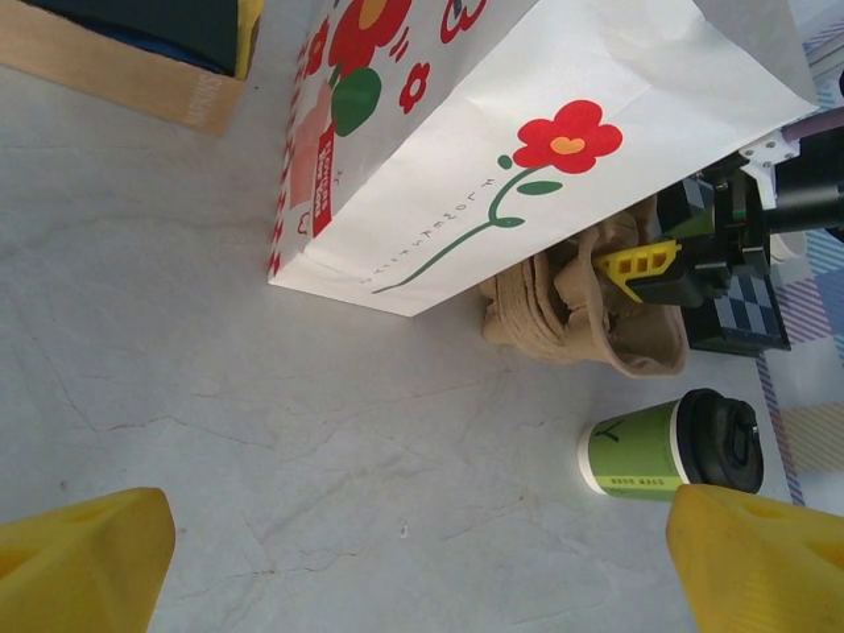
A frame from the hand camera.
[INFO] TCP vertical move in camera frame for the white paper bag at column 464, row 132: up
[INFO] the white paper bag forward offset from fingertips along the approach axis (inches): 5.6
[INFO] L/R of the white paper bag w.r.t. gripper: right
